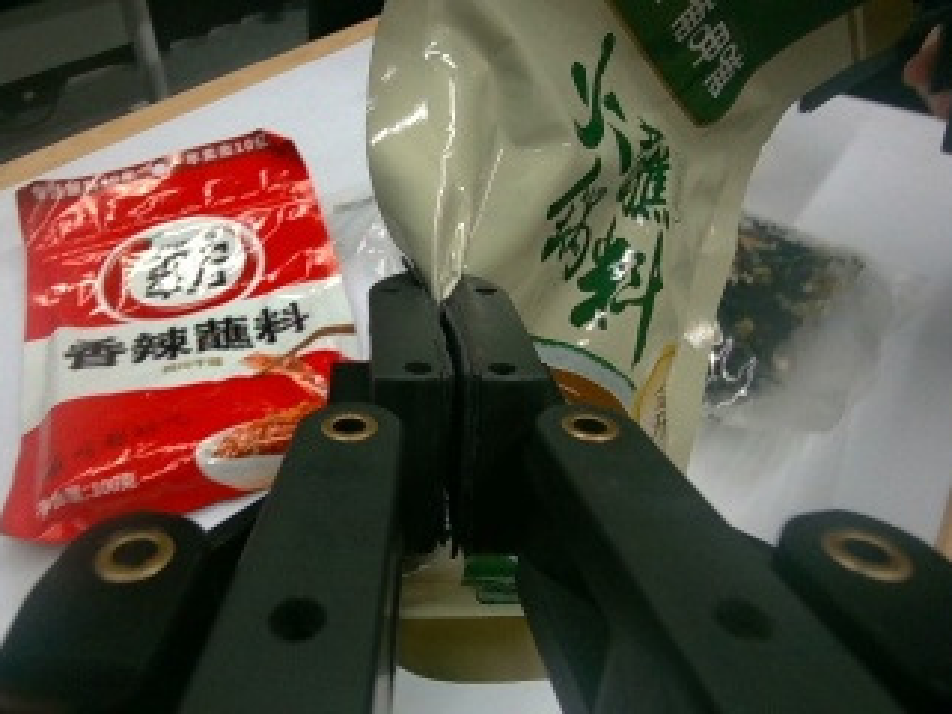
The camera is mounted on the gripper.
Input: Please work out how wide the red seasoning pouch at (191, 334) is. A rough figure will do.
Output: About 0.15 meters.
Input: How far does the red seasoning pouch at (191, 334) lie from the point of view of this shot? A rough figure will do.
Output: I'd estimate 0.31 meters.
